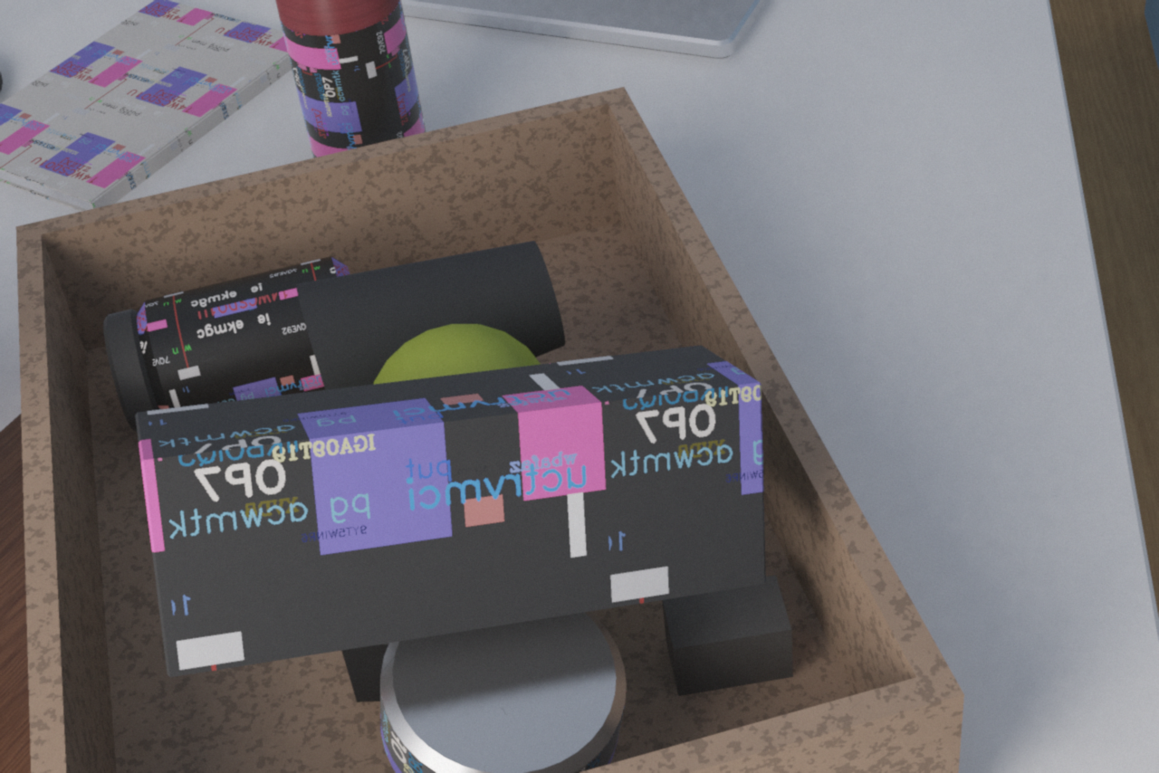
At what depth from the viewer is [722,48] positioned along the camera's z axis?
100.4cm

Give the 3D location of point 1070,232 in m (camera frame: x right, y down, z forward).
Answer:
(0.243, -0.076, 0.856)

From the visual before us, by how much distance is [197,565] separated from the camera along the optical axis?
0.547 m

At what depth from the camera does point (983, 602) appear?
2.249ft

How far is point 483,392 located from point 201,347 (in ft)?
0.732

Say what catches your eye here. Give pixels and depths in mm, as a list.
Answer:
- can [504, 699]: 589 mm
- book [133, 102]: 1020 mm

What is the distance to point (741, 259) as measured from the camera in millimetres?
866

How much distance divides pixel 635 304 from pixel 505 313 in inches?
5.59

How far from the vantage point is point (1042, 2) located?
1.022m

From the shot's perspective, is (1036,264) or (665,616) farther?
(1036,264)

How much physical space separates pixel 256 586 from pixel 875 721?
0.203m

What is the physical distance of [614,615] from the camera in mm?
696

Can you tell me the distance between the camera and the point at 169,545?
1.783ft

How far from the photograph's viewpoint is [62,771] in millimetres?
574

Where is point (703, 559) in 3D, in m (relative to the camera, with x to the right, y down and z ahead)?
(0.043, 0.060, 0.595)

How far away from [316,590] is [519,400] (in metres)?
0.091

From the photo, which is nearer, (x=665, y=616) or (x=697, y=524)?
(x=697, y=524)
